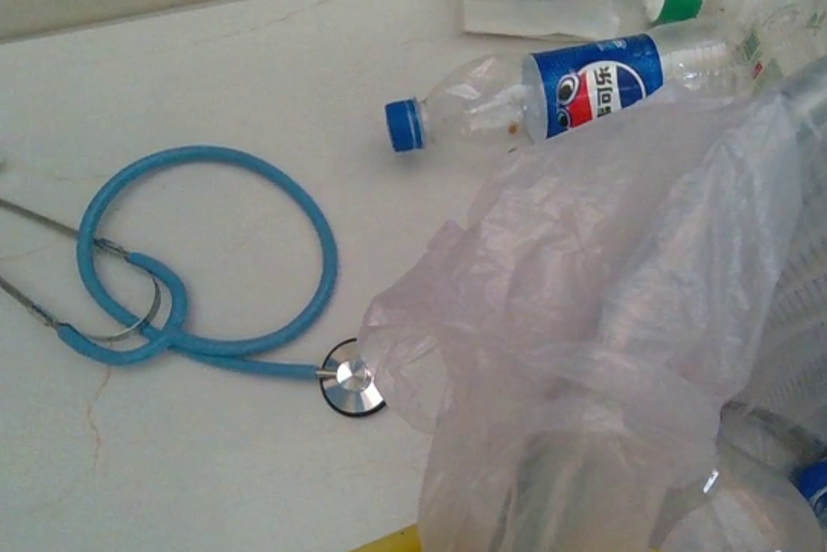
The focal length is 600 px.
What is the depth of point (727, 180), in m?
0.091
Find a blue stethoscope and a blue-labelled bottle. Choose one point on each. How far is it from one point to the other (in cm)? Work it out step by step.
Blue stethoscope: at (342, 374), depth ≈ 34.8 cm
Blue-labelled bottle: at (505, 101), depth ≈ 35.6 cm
Gap in the image plane ≈ 18.8 cm
Depth gap = 35.6 - 34.8 = 0.8 cm
Distance = √(gap in the image plane² + depth gap²) = √(18.8² + 0.8²) = 18.8 cm
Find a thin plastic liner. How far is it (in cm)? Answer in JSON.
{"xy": [651, 301], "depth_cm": 8.2}
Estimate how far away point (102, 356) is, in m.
0.336
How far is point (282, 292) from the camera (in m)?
0.365
